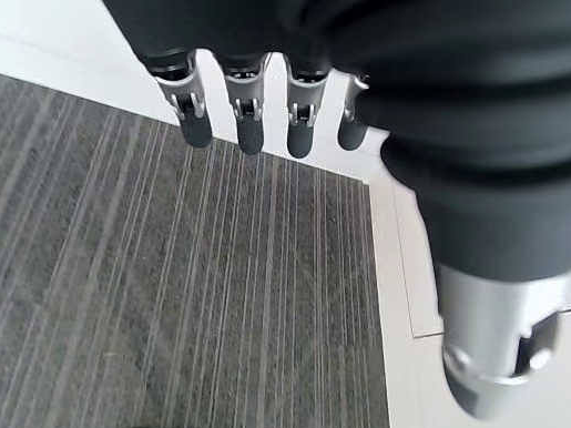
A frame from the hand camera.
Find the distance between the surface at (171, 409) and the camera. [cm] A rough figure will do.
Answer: About 54 centimeters
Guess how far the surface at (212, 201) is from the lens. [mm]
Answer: About 729 millimeters
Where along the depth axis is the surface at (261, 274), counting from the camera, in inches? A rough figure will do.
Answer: About 27 inches
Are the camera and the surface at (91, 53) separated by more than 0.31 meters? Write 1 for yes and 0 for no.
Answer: 1
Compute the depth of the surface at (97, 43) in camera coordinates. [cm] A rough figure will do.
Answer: About 64 centimeters
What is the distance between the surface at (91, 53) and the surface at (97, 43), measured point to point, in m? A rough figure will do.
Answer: About 0.03 meters
